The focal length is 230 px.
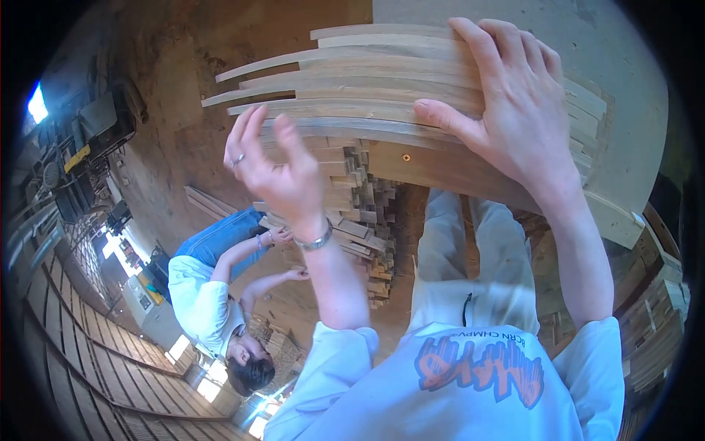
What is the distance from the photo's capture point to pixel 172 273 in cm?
72.4

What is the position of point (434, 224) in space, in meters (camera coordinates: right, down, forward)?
(0.269, -0.021, 0.703)

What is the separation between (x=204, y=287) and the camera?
0.682 meters

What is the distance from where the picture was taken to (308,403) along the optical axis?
0.193m

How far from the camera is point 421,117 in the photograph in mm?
176

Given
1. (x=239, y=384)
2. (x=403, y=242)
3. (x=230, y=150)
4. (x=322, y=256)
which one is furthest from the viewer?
(x=403, y=242)

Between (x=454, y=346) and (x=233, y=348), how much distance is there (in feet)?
2.546

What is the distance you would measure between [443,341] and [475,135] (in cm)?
24.7

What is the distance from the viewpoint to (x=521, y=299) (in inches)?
14.71

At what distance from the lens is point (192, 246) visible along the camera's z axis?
2.685 feet

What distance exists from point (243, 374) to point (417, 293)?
66.8cm

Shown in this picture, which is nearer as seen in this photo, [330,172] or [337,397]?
[337,397]

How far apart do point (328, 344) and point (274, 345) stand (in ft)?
11.114

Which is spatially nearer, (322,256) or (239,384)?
(322,256)

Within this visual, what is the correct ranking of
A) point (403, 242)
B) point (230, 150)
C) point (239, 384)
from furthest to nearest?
point (403, 242)
point (239, 384)
point (230, 150)

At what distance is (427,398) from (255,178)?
27.8cm

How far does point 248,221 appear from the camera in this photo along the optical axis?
1048 mm

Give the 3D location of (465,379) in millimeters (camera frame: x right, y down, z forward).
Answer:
(118, 155, 176)

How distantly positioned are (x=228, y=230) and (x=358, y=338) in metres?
0.921

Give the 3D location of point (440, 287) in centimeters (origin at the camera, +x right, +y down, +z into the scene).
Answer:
(21.5, 13.9, 51.2)

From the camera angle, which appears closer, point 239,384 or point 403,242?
point 239,384

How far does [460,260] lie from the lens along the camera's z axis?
0.597 metres

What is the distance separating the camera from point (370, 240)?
2.540 feet
